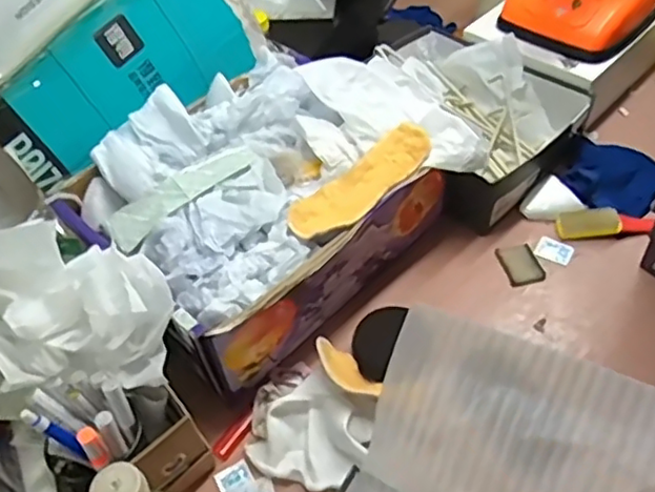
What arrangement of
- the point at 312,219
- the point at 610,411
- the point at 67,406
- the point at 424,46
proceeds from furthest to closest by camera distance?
the point at 424,46
the point at 312,219
the point at 67,406
the point at 610,411

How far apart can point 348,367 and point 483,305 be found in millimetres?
204

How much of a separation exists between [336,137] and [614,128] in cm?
48.0

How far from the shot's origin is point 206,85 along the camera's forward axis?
34.00 inches

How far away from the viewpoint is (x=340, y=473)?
2.174 feet

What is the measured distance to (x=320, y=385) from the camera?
0.71 metres

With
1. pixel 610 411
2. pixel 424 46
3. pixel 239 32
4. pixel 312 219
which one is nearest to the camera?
pixel 610 411

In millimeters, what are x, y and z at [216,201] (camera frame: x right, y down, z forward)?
(-129, -52, 756)

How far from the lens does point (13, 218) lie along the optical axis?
80.6 cm

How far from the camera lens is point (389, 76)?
81.9cm

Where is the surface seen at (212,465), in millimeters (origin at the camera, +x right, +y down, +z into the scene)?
(-120, 229, 690)

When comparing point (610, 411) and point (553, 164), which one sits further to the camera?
point (553, 164)

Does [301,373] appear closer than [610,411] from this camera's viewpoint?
No

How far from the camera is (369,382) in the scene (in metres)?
0.71

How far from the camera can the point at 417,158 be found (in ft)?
2.52

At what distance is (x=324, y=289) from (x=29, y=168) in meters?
0.36

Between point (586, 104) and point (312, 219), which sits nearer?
point (312, 219)

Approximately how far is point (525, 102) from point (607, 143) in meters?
0.14

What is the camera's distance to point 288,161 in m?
0.79

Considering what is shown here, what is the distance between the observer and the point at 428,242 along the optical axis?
0.86 m

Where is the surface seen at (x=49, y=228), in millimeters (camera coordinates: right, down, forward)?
(-265, -17, 628)

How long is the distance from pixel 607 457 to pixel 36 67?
2.236 ft

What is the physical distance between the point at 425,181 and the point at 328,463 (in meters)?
0.34
